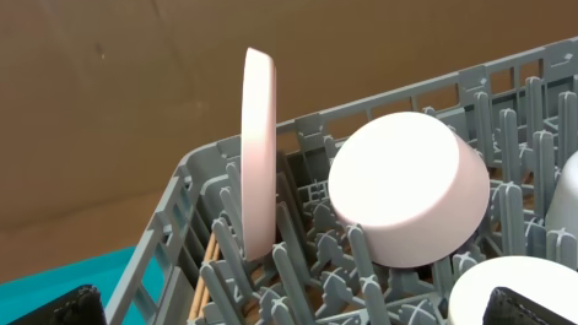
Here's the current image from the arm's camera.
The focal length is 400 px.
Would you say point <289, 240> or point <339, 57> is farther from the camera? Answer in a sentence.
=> My answer is point <339, 57>.
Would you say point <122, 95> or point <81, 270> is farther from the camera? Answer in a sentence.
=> My answer is point <122, 95>.
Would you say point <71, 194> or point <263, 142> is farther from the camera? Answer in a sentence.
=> My answer is point <71, 194>.
